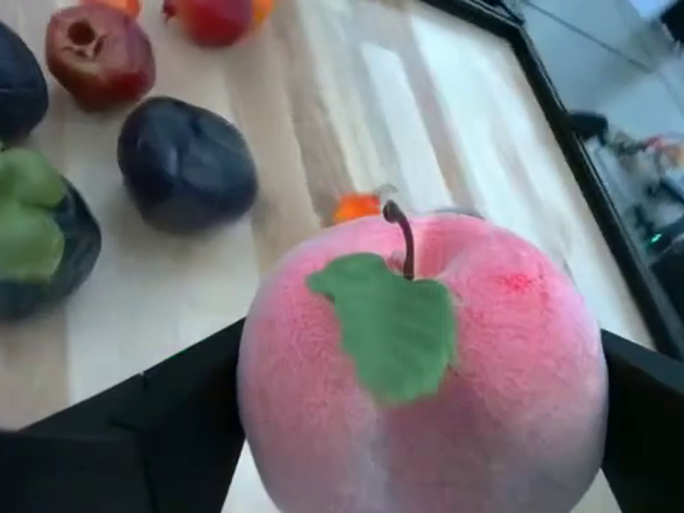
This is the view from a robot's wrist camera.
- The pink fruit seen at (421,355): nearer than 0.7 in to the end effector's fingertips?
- no
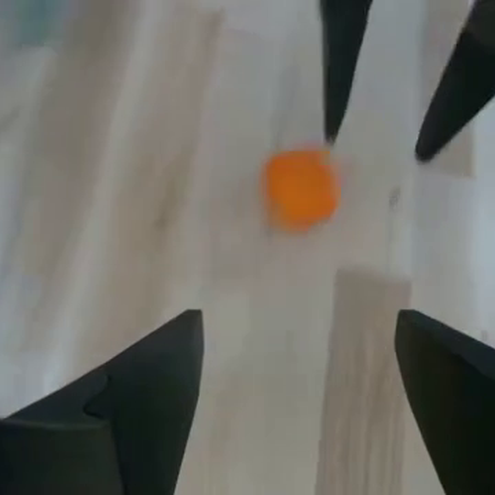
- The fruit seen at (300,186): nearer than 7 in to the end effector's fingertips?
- yes
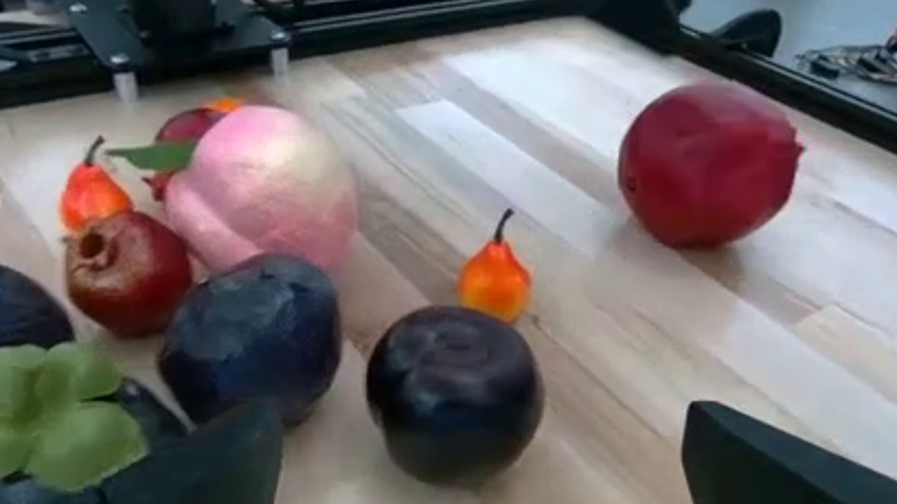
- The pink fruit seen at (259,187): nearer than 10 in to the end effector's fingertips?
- yes
